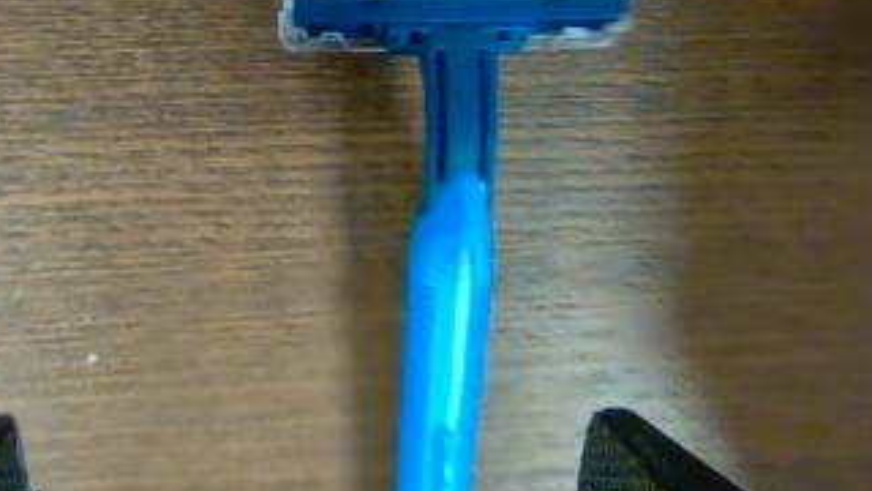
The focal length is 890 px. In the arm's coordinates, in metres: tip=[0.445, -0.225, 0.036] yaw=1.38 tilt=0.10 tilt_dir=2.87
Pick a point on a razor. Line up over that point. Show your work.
Razor: pixel (448, 309)
Where the gripper would land: (306, 275)
Error right in the image ≈ 0.018 m
Error up in the image ≈ 0.006 m (measured in the arm's xy plane; from this camera angle, the point appears below the landing spot)
Image right, in the arm's axes = (cos(yaw), sin(yaw)) = (cos(1.38), sin(1.38)) = (0.190, 0.982)
Image up, in the arm's axes = (-sin(yaw), cos(yaw)) = (-0.982, 0.190)
Move = error right * image right + error up * image up = 0.018 * (0.190, 0.982) + 0.006 * (-0.982, 0.190) = (-0.002, 0.019) m
Goal = tip + move = (0.445, -0.225) + (-0.002, 0.019) = (0.443, -0.206) m
Length of the move = sqrt((-0.002)^2 + 0.019^2) = 0.019 m
Lined up already (within 0.02 m)? 0.019 < 0.02, so yes
